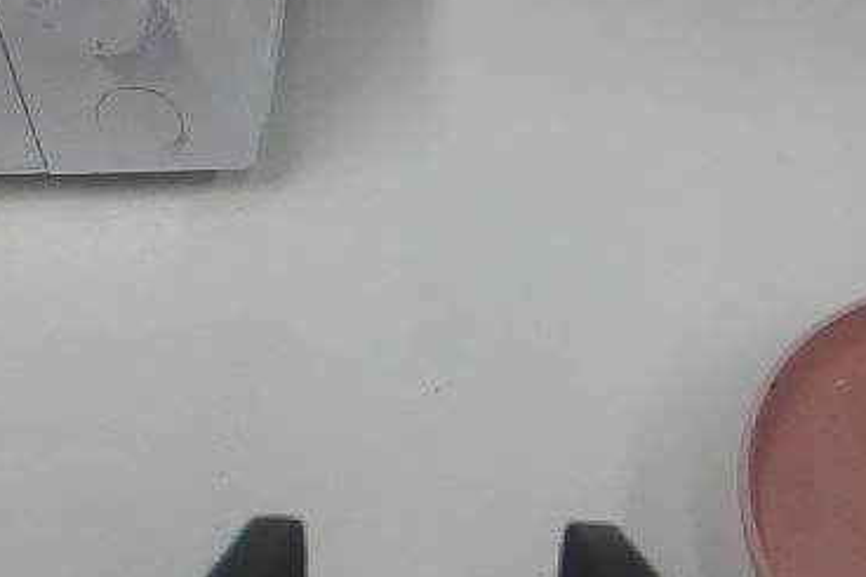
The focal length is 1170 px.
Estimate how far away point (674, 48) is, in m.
0.54
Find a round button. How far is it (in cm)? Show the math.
Pixel: (142, 121)
Edge pixels: (100, 123), (184, 123)
Apparent size = 184 - 100 = 84 px
Real size ≈ 3.1 cm
Depth = focal length · real size / apparent size = 1170 · 3.1 / 84 = 43.2 cm
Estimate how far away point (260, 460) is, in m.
0.39
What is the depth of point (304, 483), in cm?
38.5
